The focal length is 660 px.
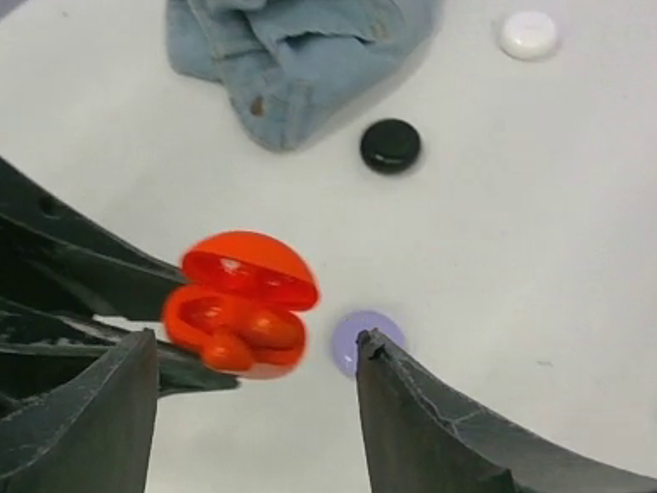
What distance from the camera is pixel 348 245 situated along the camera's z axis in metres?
0.504

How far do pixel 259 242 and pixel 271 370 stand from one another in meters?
0.042

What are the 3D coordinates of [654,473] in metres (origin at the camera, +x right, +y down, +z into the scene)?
(0.201, 0.141, 0.421)

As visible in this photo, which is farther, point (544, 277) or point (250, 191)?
point (250, 191)

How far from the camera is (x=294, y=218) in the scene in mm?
517

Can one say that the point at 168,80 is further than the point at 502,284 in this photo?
Yes

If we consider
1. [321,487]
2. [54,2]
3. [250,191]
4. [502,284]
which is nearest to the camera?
[321,487]

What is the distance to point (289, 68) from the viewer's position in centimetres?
51.5

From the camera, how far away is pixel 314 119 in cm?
53.7

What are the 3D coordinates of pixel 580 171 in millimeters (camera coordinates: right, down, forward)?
(194, -58, 532)

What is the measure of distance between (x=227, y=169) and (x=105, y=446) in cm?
46.0

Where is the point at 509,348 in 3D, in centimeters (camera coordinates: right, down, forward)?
(12.3, 7.0, 46.3)

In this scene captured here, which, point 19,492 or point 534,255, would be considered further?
point 534,255

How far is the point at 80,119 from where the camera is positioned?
22.60 inches

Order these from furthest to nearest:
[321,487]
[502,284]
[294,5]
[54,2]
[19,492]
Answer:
[54,2]
[294,5]
[502,284]
[321,487]
[19,492]

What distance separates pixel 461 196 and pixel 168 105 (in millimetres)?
265

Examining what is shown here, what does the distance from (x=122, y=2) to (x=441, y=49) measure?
0.315 meters

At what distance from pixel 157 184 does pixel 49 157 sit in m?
0.105

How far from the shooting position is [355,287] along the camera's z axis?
1.599 ft

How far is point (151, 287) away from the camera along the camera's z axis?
0.229 metres

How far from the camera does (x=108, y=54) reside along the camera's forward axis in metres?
0.611

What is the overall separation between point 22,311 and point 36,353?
0.014 metres

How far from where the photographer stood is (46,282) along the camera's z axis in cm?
24.0
